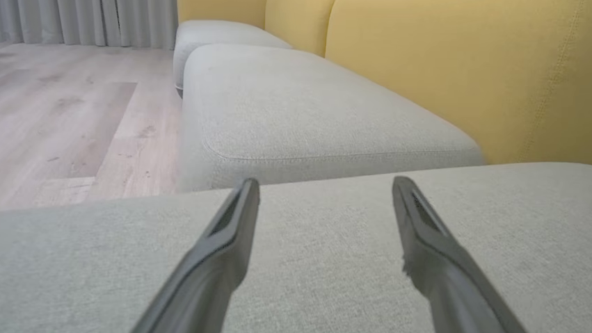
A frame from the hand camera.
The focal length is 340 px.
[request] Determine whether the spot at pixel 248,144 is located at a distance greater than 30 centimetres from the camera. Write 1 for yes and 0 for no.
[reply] 1
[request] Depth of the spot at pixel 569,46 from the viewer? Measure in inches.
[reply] 21.7
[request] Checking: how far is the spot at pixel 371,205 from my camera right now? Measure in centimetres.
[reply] 32.1
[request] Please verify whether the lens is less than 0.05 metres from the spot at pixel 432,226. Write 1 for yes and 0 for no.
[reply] 0
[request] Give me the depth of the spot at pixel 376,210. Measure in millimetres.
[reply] 310
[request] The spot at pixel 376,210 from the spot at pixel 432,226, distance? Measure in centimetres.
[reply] 23.1
